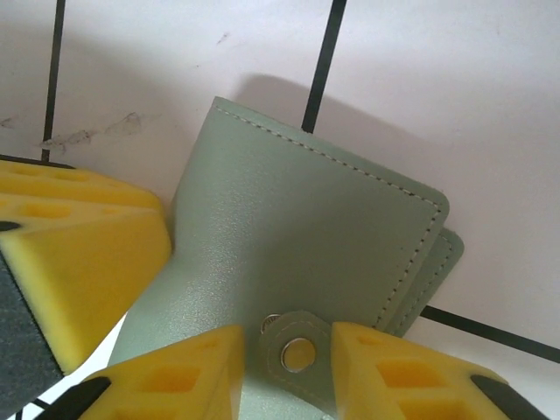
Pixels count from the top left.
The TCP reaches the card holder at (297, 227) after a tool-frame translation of 0.00 metres right, 0.03 metres up and 0.01 metres forward.
